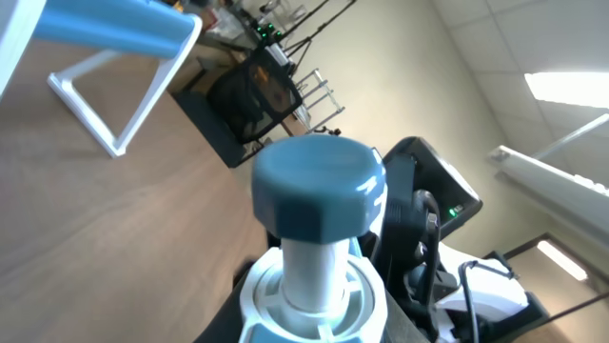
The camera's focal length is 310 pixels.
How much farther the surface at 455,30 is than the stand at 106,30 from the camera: three hundred seventy-one centimetres.
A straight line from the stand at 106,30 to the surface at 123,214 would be thirty-one centimetres long.
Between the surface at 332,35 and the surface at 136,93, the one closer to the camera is the surface at 136,93.
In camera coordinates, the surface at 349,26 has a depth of four hundred six centimetres.
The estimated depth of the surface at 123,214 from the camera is fifty-two centimetres.
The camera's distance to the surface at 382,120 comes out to four hundred thirty-five centimetres.
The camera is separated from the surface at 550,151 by three hundred seventy-nine centimetres.
